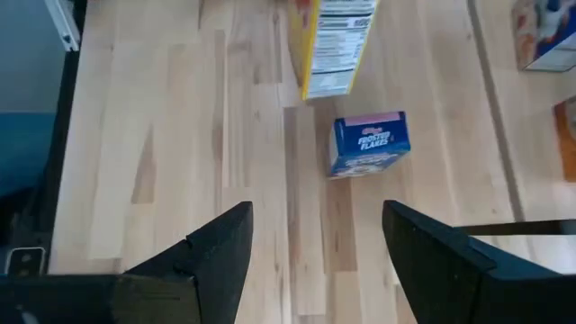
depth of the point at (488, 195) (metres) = 0.40
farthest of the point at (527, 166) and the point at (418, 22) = point at (418, 22)
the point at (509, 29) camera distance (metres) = 0.29
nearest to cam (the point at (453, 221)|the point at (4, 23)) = point at (453, 221)
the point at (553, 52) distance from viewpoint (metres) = 0.24
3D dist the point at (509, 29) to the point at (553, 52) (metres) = 0.06
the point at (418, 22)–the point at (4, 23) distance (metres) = 0.66
